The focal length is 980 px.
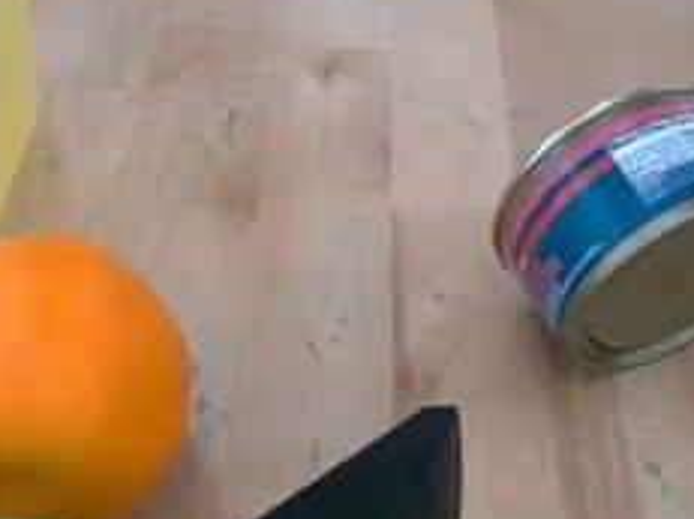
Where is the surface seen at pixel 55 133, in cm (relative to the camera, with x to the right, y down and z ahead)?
(-10.1, -4.5, 38.2)

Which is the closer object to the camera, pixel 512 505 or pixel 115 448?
pixel 115 448

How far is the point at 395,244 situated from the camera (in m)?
0.343

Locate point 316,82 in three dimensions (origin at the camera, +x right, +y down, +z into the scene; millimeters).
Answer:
(-10, -71, 406)

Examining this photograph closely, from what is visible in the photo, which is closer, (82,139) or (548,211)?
(548,211)

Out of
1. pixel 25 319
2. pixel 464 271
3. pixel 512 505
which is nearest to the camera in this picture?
pixel 25 319

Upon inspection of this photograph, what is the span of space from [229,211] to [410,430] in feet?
0.856

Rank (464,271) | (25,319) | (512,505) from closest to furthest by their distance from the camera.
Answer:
(25,319) → (512,505) → (464,271)

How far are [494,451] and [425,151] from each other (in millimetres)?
136

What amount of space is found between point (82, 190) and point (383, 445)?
28.4 centimetres

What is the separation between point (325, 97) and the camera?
1.308ft

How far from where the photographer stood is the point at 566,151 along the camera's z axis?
262 mm

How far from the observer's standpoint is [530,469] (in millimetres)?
280

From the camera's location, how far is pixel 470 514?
0.889 feet

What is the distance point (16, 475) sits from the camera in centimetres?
22.6

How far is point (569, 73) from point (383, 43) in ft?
0.265

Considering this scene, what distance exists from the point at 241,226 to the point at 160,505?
0.350ft

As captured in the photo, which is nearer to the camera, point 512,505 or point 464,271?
point 512,505

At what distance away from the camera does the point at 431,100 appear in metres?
0.398

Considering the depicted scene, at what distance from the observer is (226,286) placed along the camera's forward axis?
1.084ft

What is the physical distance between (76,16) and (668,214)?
282mm

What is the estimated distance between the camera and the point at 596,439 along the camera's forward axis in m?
0.285

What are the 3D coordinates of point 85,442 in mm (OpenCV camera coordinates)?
(-55, 40, 229)
